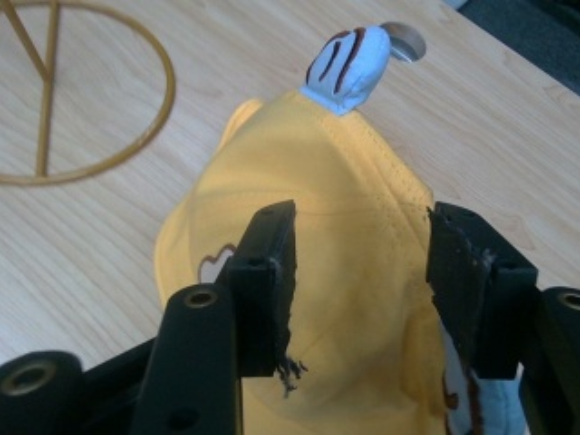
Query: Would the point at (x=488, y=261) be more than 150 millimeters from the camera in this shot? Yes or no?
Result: no
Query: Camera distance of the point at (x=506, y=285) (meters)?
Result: It's 0.069 meters away.
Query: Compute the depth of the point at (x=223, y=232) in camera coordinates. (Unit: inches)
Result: About 6.4 inches from the camera.
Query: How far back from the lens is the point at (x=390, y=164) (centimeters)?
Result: I'd estimate 12.0 centimeters.
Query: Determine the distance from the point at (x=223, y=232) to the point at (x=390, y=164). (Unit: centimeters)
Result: That's roughly 7.6 centimeters.
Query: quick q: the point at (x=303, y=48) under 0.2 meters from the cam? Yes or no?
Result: no
